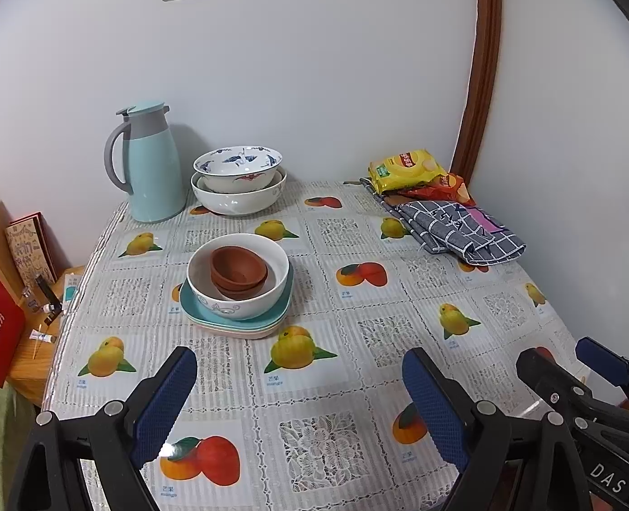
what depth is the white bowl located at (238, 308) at about 28.0 centimeters
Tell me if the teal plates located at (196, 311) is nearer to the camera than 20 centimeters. nope
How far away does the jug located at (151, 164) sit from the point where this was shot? about 43.6 centimeters
